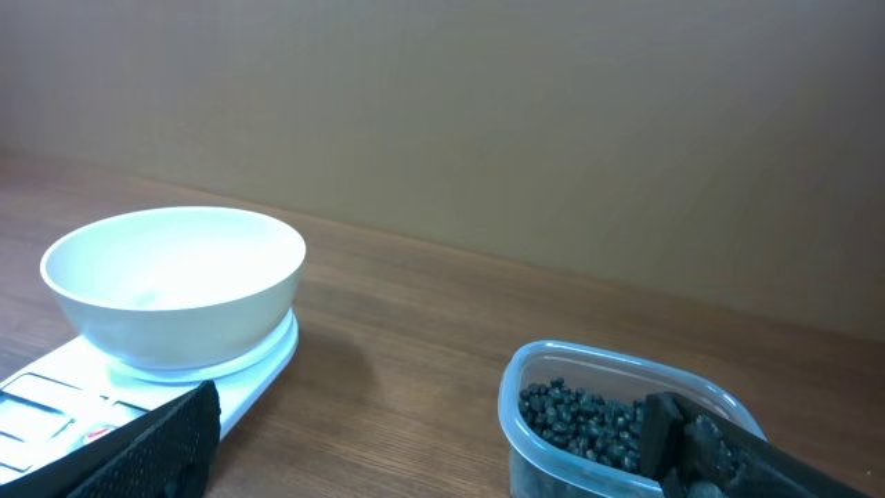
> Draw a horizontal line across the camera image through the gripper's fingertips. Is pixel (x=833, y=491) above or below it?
In the camera image, pixel (x=833, y=491) is below the gripper's fingertips.
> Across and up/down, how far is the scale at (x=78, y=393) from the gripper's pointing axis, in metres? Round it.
Aligning the claw with the scale at (x=78, y=393) in the tool frame takes 0.24 m left and 0.14 m down.
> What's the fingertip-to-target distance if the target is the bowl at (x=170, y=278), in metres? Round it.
The Euclidean distance from the gripper fingertips to the bowl at (x=170, y=278) is 0.37 m.
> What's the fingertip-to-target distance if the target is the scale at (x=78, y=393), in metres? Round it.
The Euclidean distance from the gripper fingertips to the scale at (x=78, y=393) is 0.32 m.
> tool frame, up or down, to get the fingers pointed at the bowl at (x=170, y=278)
For pointing at the bowl at (x=170, y=278), the required vertical shift in the gripper's own frame is down.
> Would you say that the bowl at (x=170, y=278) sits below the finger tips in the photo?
No.
